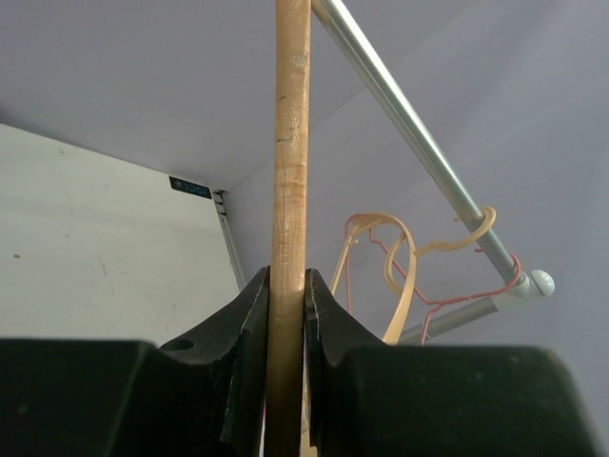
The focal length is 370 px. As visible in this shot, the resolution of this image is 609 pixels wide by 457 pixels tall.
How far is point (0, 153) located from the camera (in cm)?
52.2

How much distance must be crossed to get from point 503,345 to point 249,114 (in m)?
0.591

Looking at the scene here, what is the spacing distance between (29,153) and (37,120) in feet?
0.187

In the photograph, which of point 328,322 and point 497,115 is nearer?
point 328,322

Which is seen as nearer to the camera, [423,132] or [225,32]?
[423,132]

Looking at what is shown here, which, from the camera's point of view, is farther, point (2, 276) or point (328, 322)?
point (2, 276)

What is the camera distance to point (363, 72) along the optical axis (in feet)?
0.946

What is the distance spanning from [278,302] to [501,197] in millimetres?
578

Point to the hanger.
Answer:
[290,143]

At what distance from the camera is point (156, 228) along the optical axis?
0.684 m

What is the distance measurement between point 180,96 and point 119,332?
1.279 feet

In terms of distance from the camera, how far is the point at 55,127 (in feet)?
1.939

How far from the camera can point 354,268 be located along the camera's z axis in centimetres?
71.7

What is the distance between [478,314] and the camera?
441mm

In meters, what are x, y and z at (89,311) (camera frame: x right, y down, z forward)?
(-0.299, 0.108, 0.514)

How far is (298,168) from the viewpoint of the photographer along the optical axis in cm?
12.3

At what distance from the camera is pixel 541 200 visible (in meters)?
0.558

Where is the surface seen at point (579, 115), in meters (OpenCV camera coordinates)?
(0.407, -0.176, 0.546)
